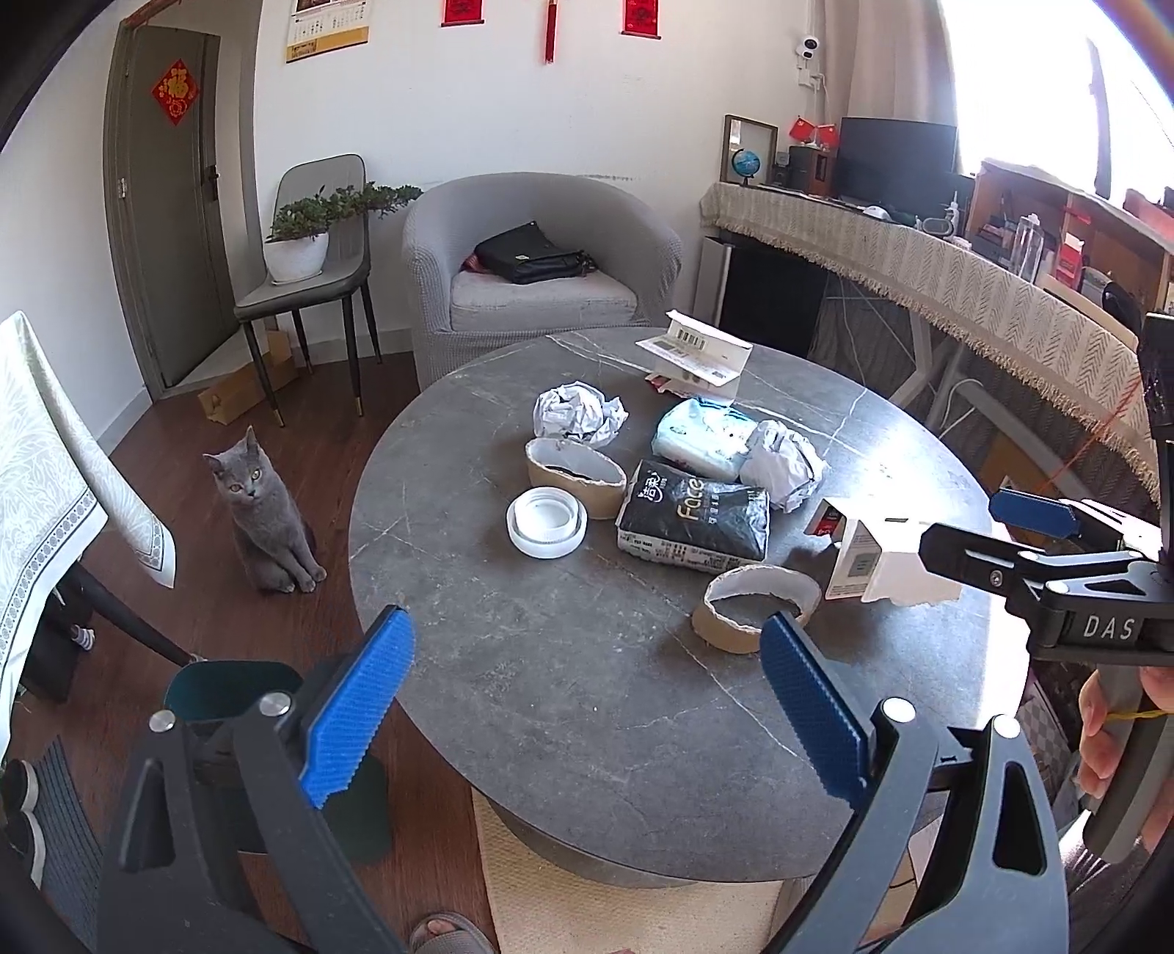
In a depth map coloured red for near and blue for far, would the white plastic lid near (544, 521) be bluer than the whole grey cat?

no

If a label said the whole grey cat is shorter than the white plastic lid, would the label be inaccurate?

yes

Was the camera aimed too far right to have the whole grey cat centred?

yes

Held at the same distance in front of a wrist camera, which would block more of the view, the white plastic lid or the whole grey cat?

the whole grey cat

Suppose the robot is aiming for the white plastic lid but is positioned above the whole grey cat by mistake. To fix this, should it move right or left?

right

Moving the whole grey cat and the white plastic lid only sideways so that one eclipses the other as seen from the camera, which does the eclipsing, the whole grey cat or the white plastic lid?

the white plastic lid

